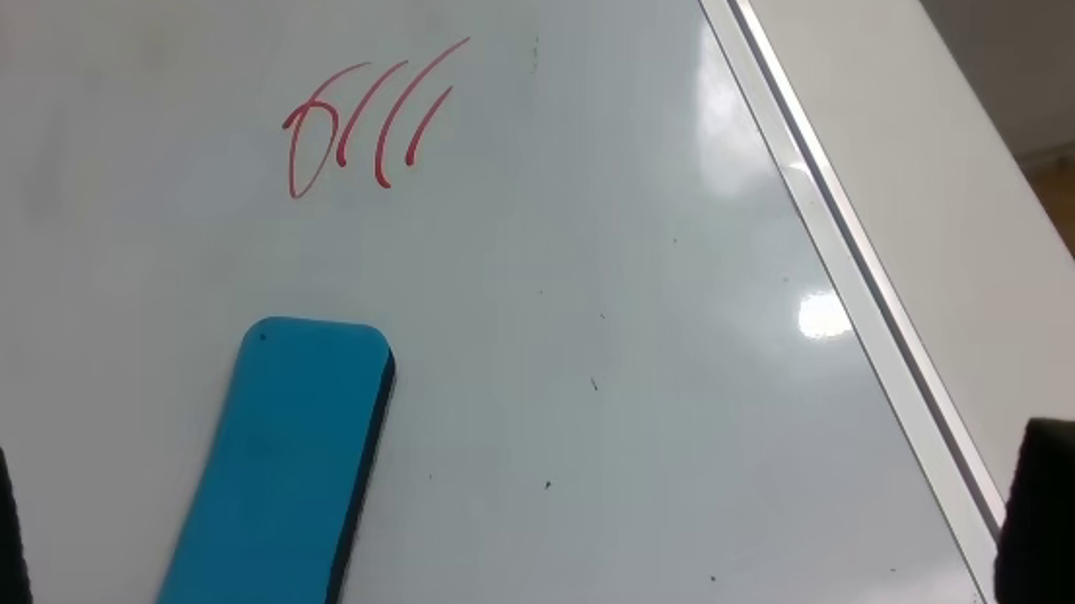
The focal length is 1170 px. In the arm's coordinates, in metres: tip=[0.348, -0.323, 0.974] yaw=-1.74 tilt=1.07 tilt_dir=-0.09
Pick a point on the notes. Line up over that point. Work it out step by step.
Notes: at (372, 125)
Spot straight below the gripper: below the picture
Gap right in the picture ~ -0.081 m
Gap up in the picture ~ 0.292 m
Picture right, in the arm's axes = (cos(yaw), sin(yaw)) = (cos(-1.74), sin(-1.74)) = (-0.168, -0.986)
Picture up, in the arm's axes = (-sin(yaw), cos(yaw)) = (0.986, -0.168)
Move = gap right * picture right + gap up * picture up = -0.081 * (-0.168, -0.986) + 0.292 * (0.986, -0.168) = (0.302, 0.031) m
Goal = tip + move = (0.348, -0.323) + (0.302, 0.031) = (0.650, -0.292) m
Distance to move = sqrt(0.302**2 + 0.031**2) = 0.304 m
Lined up before the move (within 0.02 m)? 0.304 >= 0.02, so no
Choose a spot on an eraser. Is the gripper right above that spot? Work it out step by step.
Eraser: at (277, 494)
Spot straight below the gripper: below the picture
Gap right in the picture ~ -0.103 m
Gap up in the picture ~ 0.126 m
Picture right, in the arm's axes = (cos(yaw), sin(yaw)) = (cos(-1.74), sin(-1.74)) = (-0.168, -0.986)
Picture up, in the arm's axes = (-sin(yaw), cos(yaw)) = (0.986, -0.168)
Move = gap right * picture right + gap up * picture up = -0.103 * (-0.168, -0.986) + 0.126 * (0.986, -0.168) = (0.142, 0.080) m
Goal = tip + move = (0.348, -0.323) + (0.142, 0.080) = (0.490, -0.243) m
Distance to move = sqrt(0.142**2 + 0.080**2) = 0.163 m
Lined up (within 0.02 m)? 0.163 >= 0.02, so no
